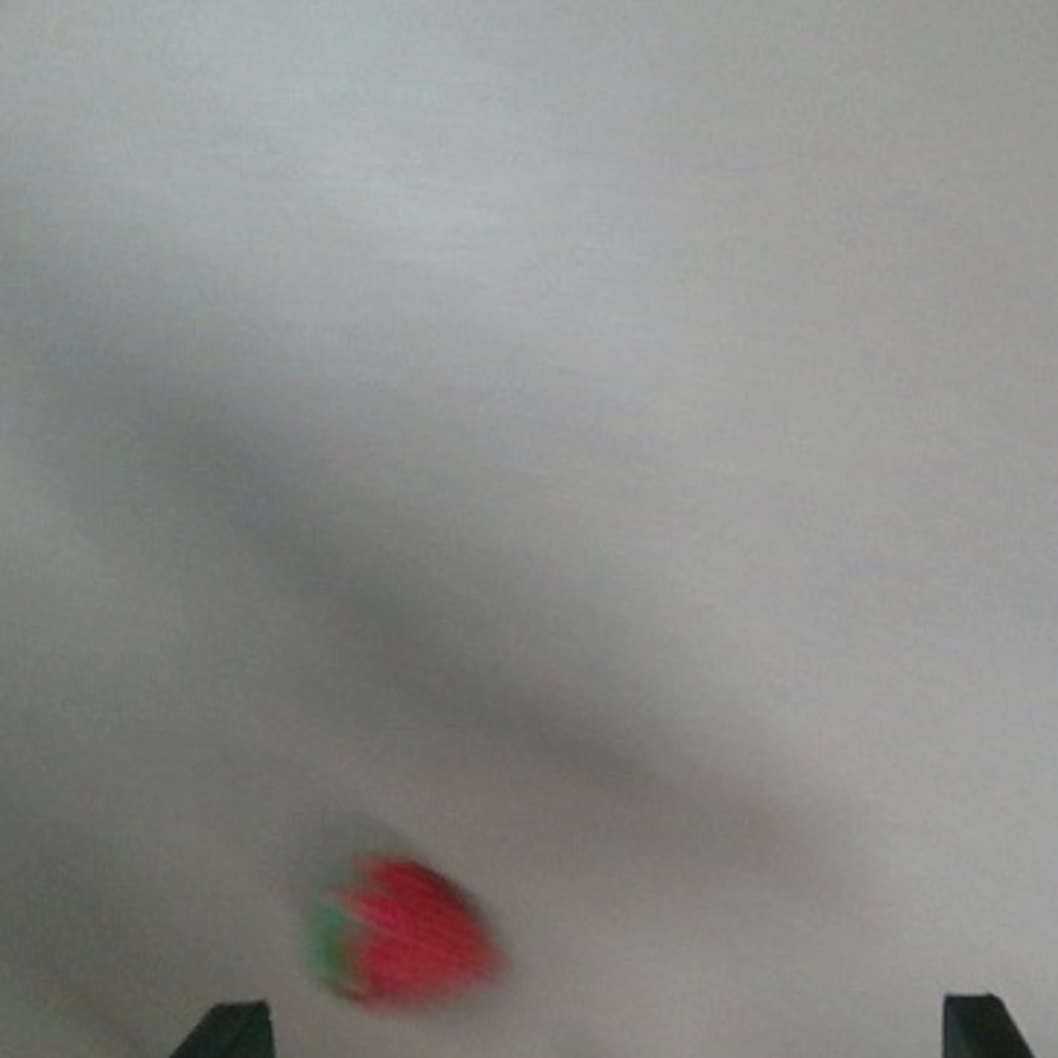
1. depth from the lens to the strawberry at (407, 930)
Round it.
24 centimeters
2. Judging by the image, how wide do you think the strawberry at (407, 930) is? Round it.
3 centimeters
